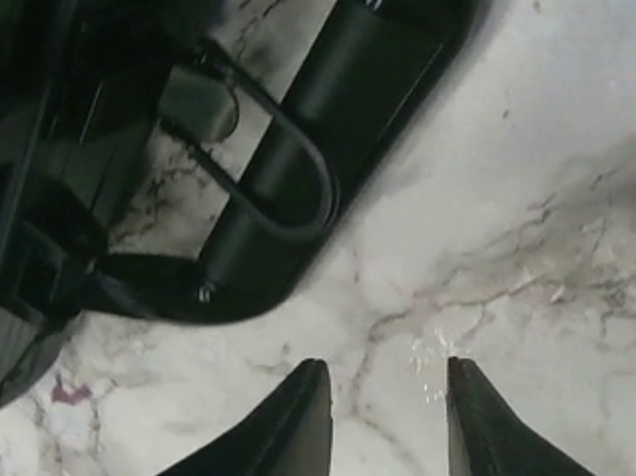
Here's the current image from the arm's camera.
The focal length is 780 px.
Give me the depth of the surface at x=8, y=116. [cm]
roughly 15.1 cm

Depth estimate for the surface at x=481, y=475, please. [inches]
roughly 3.4 in

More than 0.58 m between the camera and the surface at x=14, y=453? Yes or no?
no

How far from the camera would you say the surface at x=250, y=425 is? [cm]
roughly 11.0 cm

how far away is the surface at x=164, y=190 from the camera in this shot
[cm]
roughly 24.1 cm

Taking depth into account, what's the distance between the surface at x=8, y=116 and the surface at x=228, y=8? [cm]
roughly 6.9 cm

